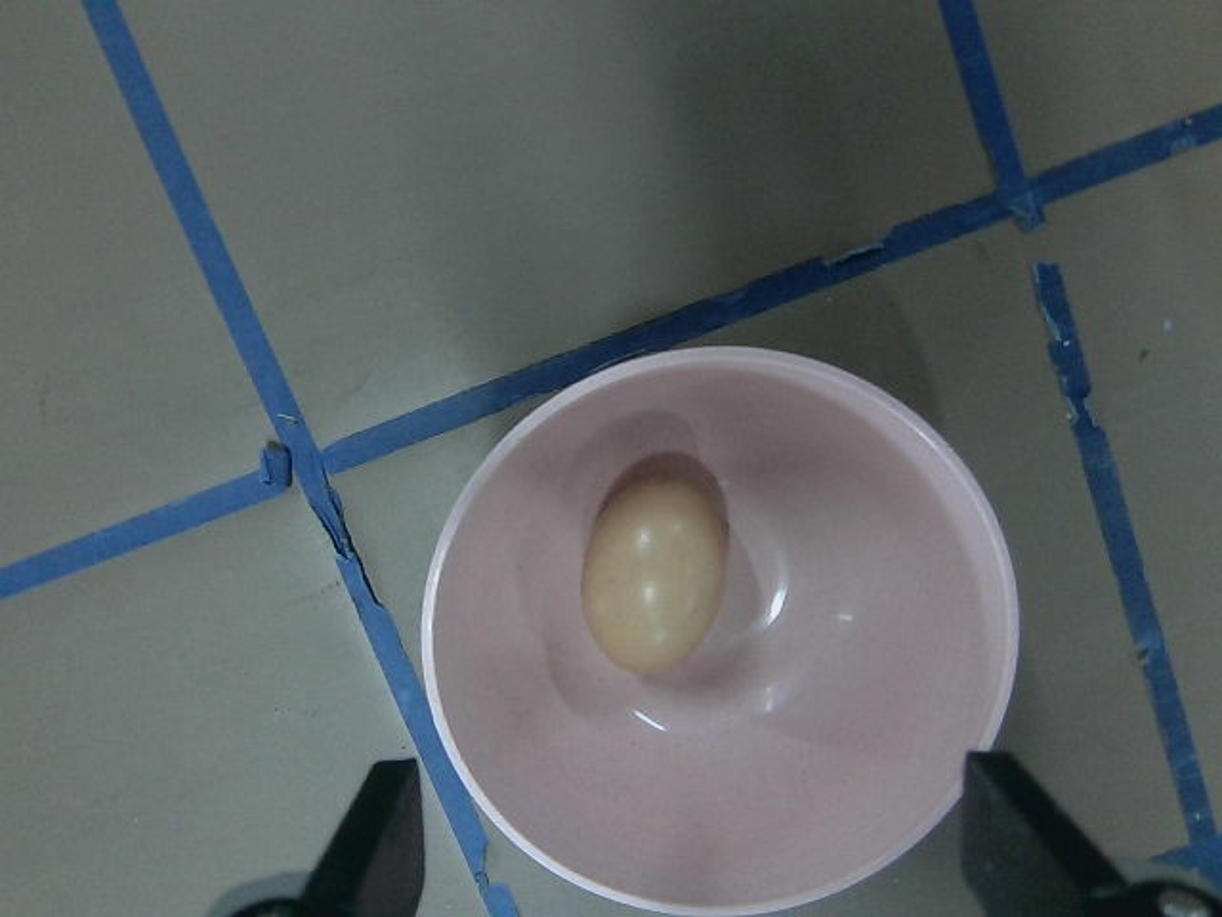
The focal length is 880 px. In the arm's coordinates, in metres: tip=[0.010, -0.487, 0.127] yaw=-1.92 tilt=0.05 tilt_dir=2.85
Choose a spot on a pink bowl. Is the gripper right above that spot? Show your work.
Pink bowl: at (745, 782)
Going straight down, the gripper lands at: (658, 609)
Gap right in the picture: about 0.026 m
Gap up in the picture: about -0.053 m
Picture right, in the arm's axes = (cos(yaw), sin(yaw)) = (cos(-1.92), sin(-1.92)) = (-0.342, -0.940)
Picture up, in the arm's axes = (-sin(yaw), cos(yaw)) = (0.940, -0.342)
Move = gap right * picture right + gap up * picture up = 0.026 * (-0.342, -0.940) + (-0.053) * (0.940, -0.342) = (-0.059, -0.006) m
New position = tip + move = (0.010, -0.487) + (-0.059, -0.006) = (-0.049, -0.493) m
Length of the move = sqrt((-0.059)^2 + (-0.006)^2) = 0.059 m
Lined up (within 0.02 m)? 0.059 >= 0.02, so no
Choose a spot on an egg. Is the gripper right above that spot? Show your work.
Egg: at (655, 553)
Going straight down, the gripper lands at: (658, 609)
Gap right in the picture: about 0.000 m
Gap up in the picture: about 0.016 m
Picture right, in the arm's axes = (cos(yaw), sin(yaw)) = (cos(-1.92), sin(-1.92)) = (-0.342, -0.940)
Picture up, in the arm's axes = (-sin(yaw), cos(yaw)) = (0.940, -0.342)
Move = gap right * picture right + gap up * picture up = 0.000 * (-0.342, -0.940) + 0.016 * (0.940, -0.342) = (0.015, -0.005) m
New position = tip + move = (0.010, -0.487) + (0.015, -0.005) = (0.025, -0.492) m
Length of the move = sqrt(0.015^2 + (-0.005)^2) = 0.016 m
Lined up (within 0.02 m)? 0.016 < 0.02, so yes
